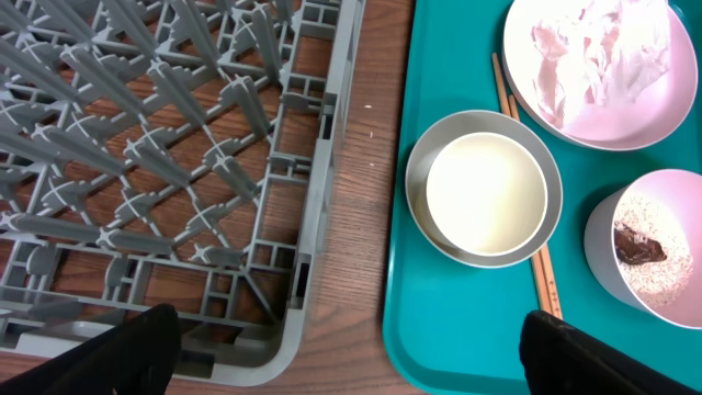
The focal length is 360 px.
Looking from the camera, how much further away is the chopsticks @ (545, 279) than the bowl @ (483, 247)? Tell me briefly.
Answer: 8.2 centimeters, approximately.
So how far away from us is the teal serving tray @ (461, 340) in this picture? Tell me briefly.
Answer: About 28.7 centimeters.
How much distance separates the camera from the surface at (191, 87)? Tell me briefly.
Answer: Estimated at 30.4 centimeters.
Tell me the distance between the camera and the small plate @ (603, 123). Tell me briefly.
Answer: Around 32.6 centimeters.
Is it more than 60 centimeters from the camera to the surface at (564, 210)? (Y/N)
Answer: N.
